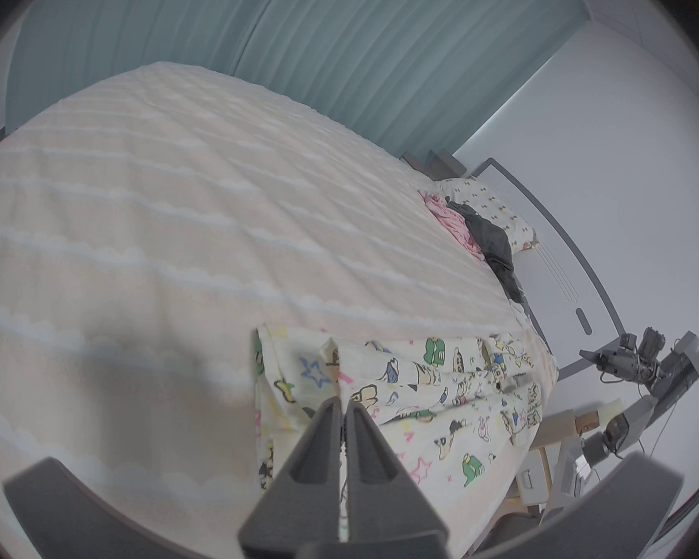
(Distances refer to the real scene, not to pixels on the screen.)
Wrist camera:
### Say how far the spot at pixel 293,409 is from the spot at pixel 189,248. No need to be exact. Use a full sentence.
The distance of the spot at pixel 293,409 from the spot at pixel 189,248 is about 16 cm.

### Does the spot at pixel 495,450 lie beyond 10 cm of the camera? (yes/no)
Yes.

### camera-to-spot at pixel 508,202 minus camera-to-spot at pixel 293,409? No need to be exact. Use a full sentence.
Seen from the camera, the spot at pixel 508,202 lies further off than the spot at pixel 293,409 by about 107 cm.

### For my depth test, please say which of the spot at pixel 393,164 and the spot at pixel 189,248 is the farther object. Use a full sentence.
Depth comparison of the spot at pixel 393,164 and the spot at pixel 189,248: the farther is the spot at pixel 393,164.

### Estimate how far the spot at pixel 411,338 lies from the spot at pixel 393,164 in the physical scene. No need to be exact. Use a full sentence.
The spot at pixel 393,164 and the spot at pixel 411,338 are 95 cm apart.

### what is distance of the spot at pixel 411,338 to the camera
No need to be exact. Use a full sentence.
The spot at pixel 411,338 appears at a camera distance of 27 cm.

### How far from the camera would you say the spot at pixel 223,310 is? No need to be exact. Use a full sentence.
In this image, the depth of the spot at pixel 223,310 is roughly 15 cm.

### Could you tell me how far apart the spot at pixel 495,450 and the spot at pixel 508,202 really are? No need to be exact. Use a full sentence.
As the crow flies, the spot at pixel 495,450 to the spot at pixel 508,202 is 151 cm.

